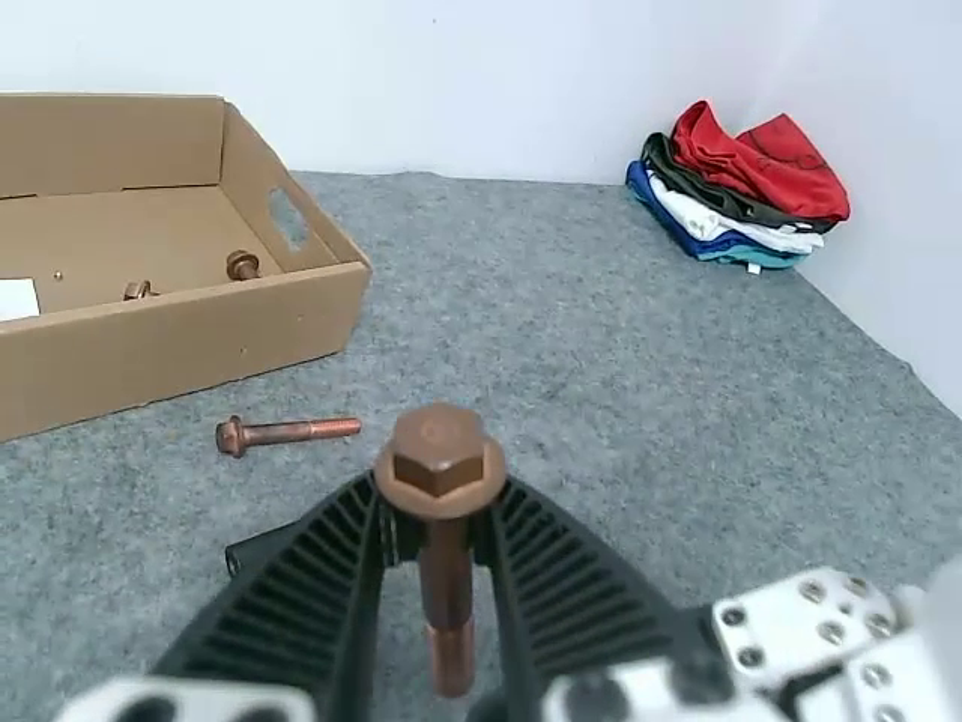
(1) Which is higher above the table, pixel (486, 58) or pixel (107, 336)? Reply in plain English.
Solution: Pixel (486, 58) is higher.
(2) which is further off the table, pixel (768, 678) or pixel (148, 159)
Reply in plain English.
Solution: Pixel (768, 678) is higher.
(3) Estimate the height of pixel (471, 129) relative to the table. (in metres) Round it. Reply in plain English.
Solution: It's 0.05 m up.
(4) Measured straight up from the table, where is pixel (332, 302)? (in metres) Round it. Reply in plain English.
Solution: It's 0.05 m up.
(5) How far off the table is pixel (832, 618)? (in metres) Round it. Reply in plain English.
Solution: It's 0.18 m up.
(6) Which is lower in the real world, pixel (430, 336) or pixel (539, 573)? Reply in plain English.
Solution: Pixel (430, 336) is lower.
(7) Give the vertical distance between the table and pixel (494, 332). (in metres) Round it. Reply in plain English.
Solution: It's 0.00 m up.
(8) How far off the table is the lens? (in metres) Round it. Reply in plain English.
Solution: It's 0.29 m up.
